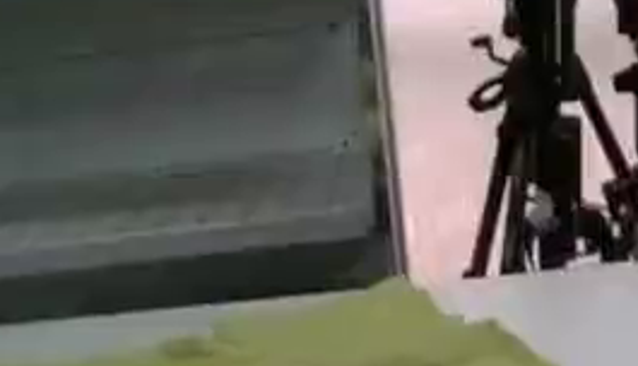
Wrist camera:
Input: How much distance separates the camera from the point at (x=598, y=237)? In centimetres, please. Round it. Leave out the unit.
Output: 110
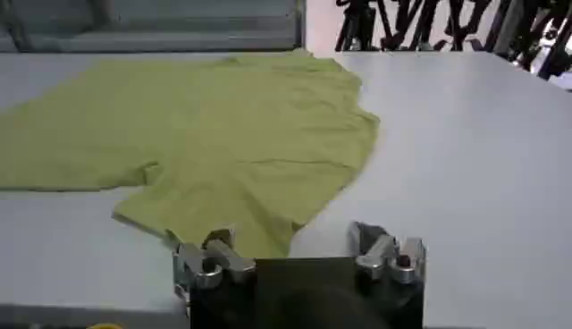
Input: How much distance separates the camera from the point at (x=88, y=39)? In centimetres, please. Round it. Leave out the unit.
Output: 114
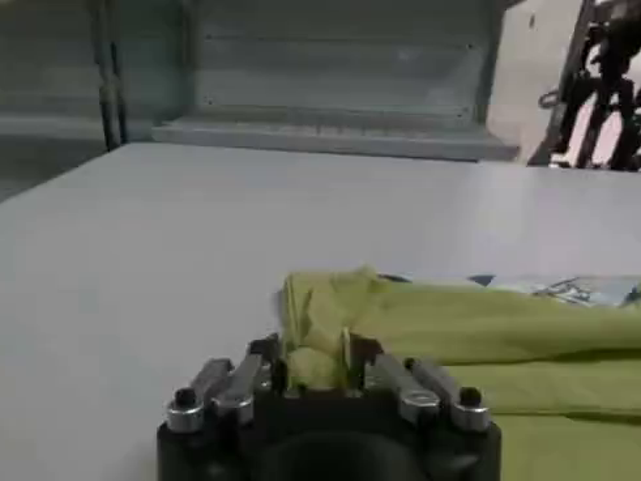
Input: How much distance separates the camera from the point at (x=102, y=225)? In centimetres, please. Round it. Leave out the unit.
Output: 36
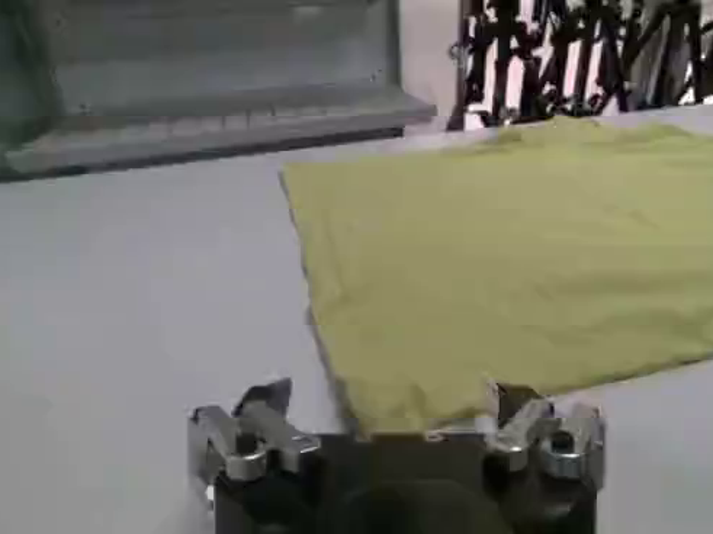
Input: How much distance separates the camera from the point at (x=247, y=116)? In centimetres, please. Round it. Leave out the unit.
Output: 112
